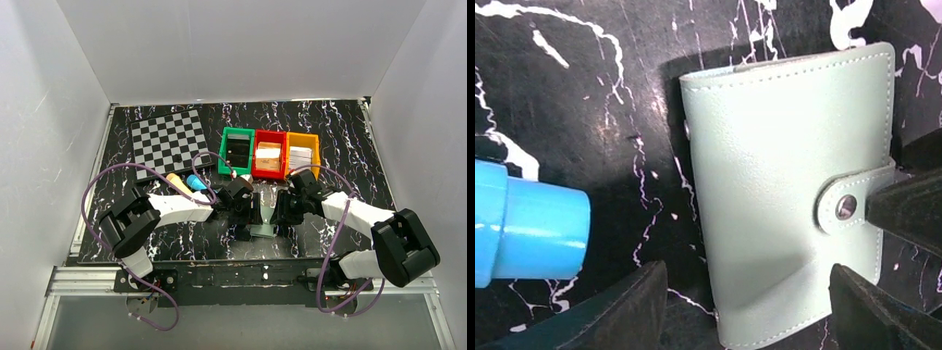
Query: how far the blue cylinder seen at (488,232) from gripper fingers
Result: 81 millimetres
